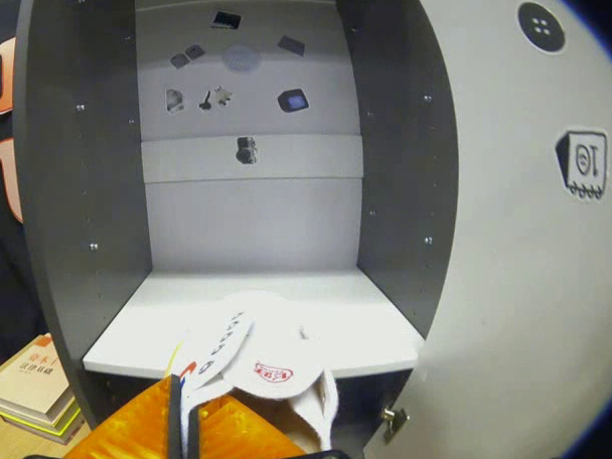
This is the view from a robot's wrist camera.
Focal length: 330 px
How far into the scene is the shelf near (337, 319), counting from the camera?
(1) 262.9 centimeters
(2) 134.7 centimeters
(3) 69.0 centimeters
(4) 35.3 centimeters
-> 4
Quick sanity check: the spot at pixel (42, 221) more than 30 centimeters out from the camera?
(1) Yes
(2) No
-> 2
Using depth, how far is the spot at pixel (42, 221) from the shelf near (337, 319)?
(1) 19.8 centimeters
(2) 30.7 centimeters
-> 2
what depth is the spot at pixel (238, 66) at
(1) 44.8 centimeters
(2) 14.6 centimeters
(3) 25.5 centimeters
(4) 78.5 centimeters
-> 1
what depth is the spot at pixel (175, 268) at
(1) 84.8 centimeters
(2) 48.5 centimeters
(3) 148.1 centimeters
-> 2
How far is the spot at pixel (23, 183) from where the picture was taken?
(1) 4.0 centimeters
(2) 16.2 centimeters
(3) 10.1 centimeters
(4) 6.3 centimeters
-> 2
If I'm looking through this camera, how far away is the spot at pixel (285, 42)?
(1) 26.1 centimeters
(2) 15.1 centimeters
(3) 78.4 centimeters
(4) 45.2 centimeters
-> 4
